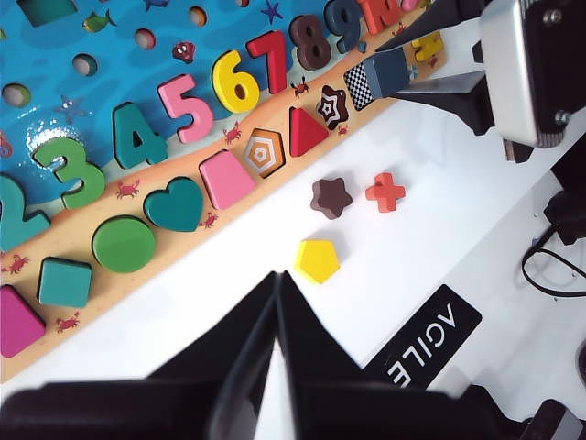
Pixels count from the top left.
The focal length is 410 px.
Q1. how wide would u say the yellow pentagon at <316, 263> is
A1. 35 mm

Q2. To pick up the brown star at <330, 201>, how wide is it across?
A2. 32 mm

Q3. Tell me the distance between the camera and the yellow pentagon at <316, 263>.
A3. 316 mm

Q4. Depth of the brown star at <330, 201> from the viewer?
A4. 331 mm

